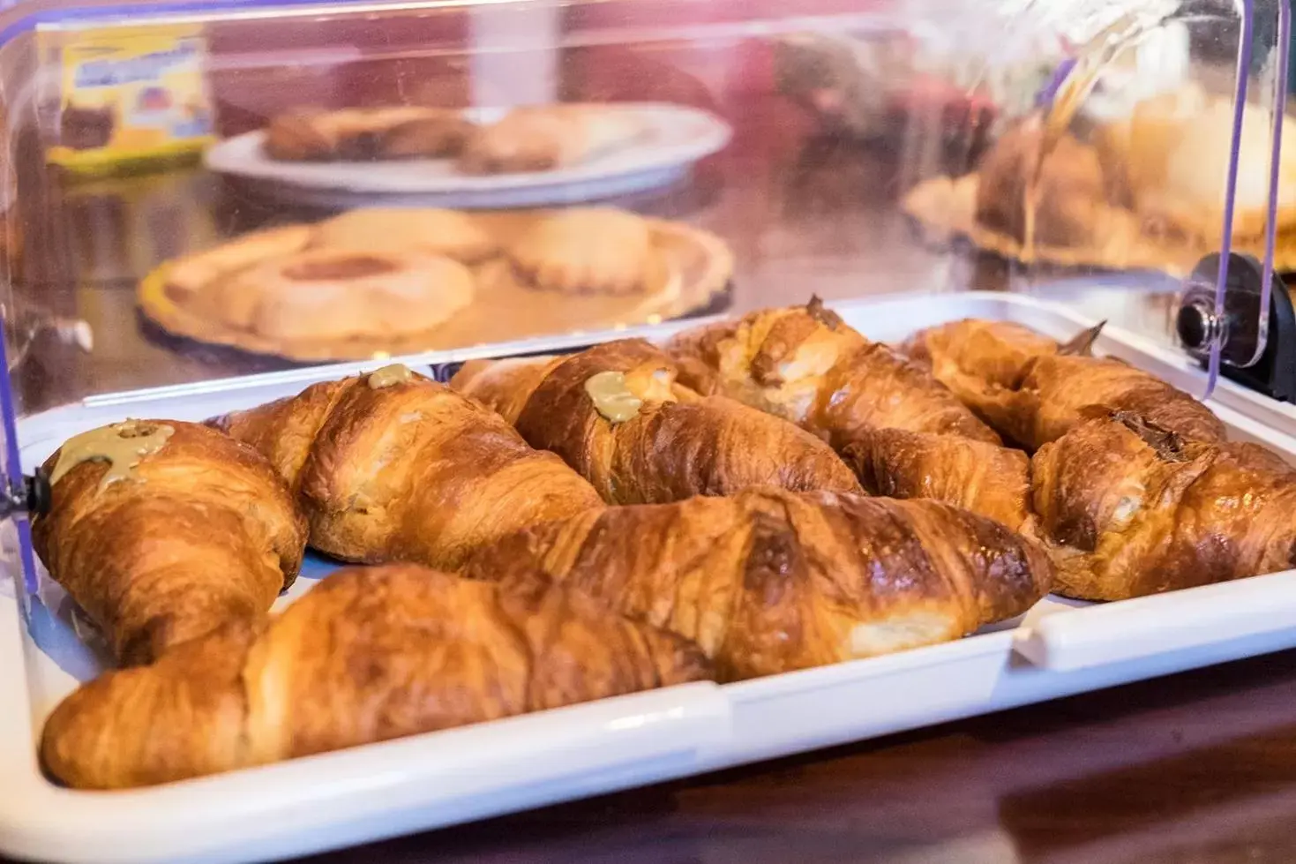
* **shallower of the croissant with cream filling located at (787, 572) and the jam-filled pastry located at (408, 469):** croissant with cream filling
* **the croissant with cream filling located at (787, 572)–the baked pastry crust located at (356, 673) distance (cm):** 11.7
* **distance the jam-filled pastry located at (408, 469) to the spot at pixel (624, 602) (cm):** 11.0
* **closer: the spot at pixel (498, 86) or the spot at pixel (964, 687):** spot at pixel (964, 687)
